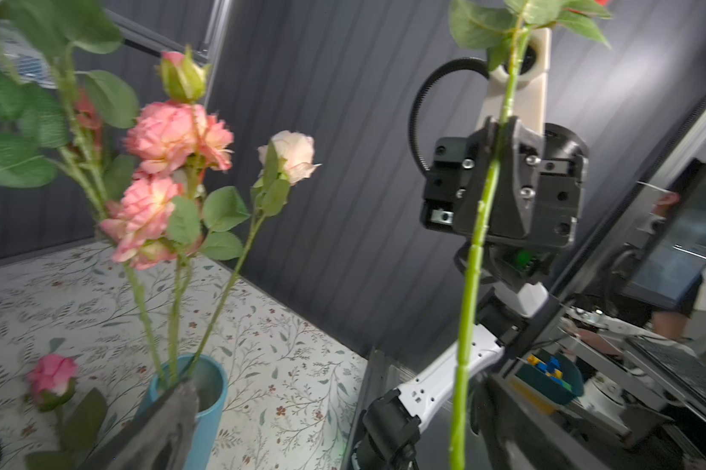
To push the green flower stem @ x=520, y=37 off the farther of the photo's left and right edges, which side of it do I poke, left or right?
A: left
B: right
B: right

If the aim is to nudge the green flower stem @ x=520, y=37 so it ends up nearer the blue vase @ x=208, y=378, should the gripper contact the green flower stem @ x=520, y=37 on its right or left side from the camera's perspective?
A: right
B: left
A: right

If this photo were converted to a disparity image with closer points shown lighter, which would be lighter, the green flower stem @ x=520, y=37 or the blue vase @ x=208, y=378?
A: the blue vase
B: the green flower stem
B: the green flower stem

